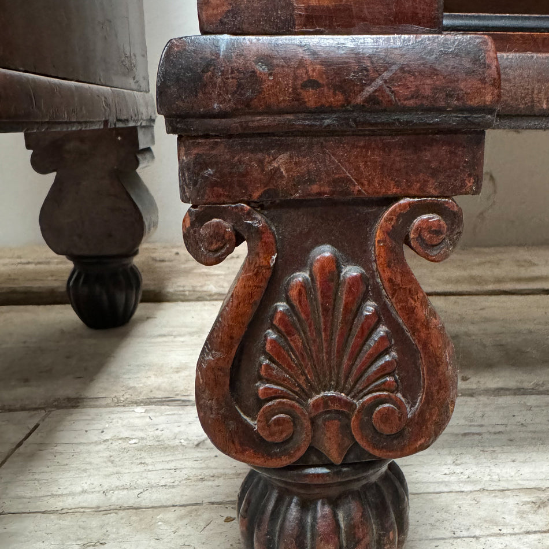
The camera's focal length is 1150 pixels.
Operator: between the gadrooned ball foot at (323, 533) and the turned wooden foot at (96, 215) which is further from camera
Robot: the turned wooden foot
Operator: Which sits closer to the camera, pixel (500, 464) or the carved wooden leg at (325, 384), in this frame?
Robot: the carved wooden leg at (325, 384)
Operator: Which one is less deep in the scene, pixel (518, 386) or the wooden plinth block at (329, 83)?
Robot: the wooden plinth block at (329, 83)
